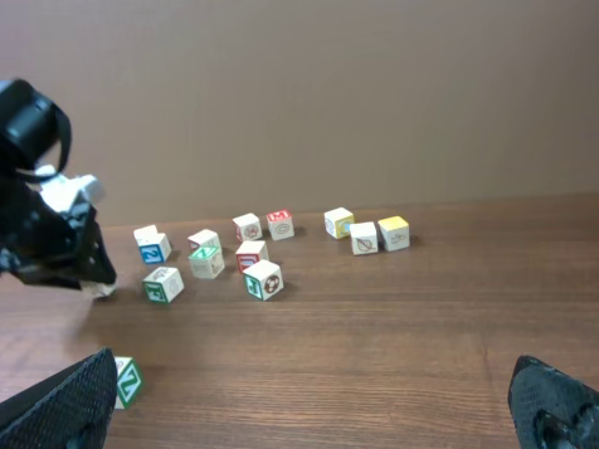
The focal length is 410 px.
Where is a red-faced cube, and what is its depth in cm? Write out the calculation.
Position in the image: (251, 252)
Opposite edges: (237, 259), (266, 245)
Size in the image = √((266 - 237)² + (259 - 245)²) = 32 px
Real size ≈ 3.9 cm
Depth = focal length · real size / size in the image = 410 · 3.9 / 32 = 50.0 cm
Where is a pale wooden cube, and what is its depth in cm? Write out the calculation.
Position in the image: (262, 274)
Opposite edges: (248, 290), (280, 269)
Size in the image = √((280 - 248)² + (290 - 269)²) = 38 px
Real size ≈ 4.3 cm
Depth = focal length · real size / size in the image = 410 · 4.3 / 38 = 46.4 cm
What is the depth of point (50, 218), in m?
0.389
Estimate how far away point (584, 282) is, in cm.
40.2
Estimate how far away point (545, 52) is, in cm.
51.0
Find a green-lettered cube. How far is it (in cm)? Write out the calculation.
Position in the image: (131, 379)
Opposite edges: (128, 357), (129, 405)
Size in the image = √((129 - 128)² + (405 - 357)²) = 48 px
Real size ≈ 4.1 cm
Depth = focal length · real size / size in the image = 410 · 4.1 / 48 = 35.0 cm
